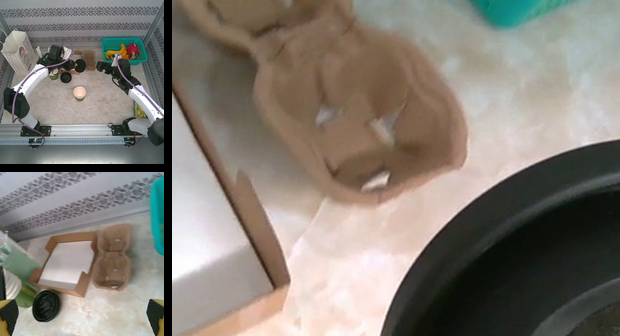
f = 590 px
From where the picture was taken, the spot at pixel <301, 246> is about 331 mm away.
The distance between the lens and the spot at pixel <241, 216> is 312 mm.
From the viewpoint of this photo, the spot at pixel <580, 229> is 81 mm away.
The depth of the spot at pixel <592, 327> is 85 mm.
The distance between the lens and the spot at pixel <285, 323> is 310 mm.
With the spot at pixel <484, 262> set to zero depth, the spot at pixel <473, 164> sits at 295 mm.
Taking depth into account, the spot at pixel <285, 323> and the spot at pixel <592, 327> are 248 mm apart.
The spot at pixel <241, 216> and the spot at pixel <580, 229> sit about 254 mm from each other.
